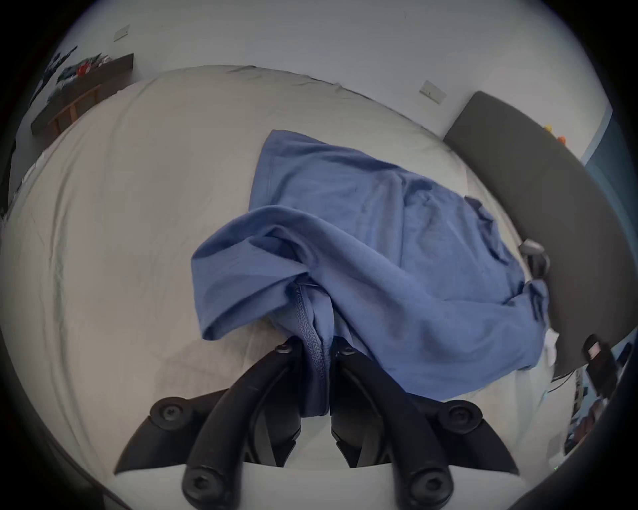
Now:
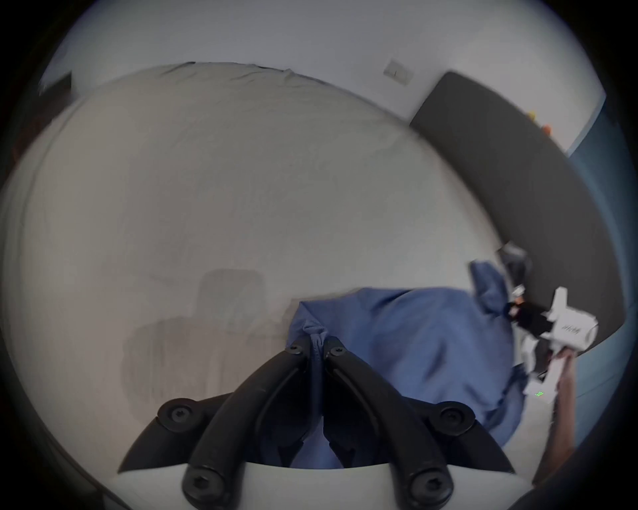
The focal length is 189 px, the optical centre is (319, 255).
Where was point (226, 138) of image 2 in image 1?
[305, 121]
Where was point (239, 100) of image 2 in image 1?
[306, 101]
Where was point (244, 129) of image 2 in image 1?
[315, 119]
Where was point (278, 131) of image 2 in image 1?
[339, 124]
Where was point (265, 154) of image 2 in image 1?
[332, 134]
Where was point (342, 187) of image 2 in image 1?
[383, 160]
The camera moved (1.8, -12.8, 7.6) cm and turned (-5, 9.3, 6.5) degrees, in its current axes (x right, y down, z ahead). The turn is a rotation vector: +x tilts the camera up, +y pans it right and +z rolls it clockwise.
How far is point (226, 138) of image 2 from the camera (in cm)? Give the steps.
In image 1: (305, 121)
Lens distortion: too large to triangulate
Estimated depth ~ 20.7 cm
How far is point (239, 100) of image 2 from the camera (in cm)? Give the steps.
In image 1: (306, 101)
Lens distortion: too large to triangulate
Estimated depth ~ 28.5 cm
